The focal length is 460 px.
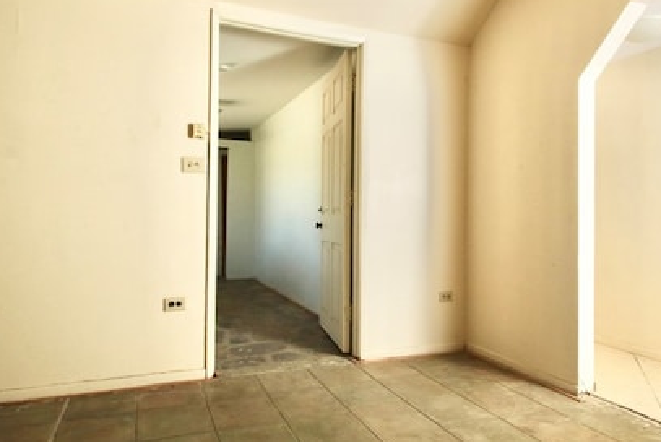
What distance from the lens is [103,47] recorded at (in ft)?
8.57

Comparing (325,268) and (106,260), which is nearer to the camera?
(106,260)

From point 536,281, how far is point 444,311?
0.81 meters

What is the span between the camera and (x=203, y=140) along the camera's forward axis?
2.80 meters

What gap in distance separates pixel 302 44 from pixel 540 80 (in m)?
1.82

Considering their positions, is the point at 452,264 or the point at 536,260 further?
the point at 452,264

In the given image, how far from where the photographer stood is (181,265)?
278 centimetres

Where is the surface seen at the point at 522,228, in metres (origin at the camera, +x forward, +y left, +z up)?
(2.88, -1.24, -0.05)

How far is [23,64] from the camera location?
2488 millimetres

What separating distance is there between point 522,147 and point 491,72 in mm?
655

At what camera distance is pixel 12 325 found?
2.49 meters

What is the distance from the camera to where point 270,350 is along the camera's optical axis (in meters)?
3.42

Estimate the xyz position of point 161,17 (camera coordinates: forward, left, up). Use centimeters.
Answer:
(271, 98, 119)

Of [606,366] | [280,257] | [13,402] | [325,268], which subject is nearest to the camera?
[13,402]

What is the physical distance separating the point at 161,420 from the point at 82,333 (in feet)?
2.36

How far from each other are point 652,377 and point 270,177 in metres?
5.04

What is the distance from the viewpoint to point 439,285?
3.36m

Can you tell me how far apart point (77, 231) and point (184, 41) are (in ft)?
4.09

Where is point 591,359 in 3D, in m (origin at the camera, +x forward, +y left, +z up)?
(2.55, -1.50, -0.79)

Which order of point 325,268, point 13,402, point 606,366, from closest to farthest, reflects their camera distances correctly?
point 13,402, point 606,366, point 325,268

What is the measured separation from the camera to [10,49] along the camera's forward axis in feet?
8.10

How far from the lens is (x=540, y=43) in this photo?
2.73 metres

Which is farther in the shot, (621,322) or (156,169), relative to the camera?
(621,322)
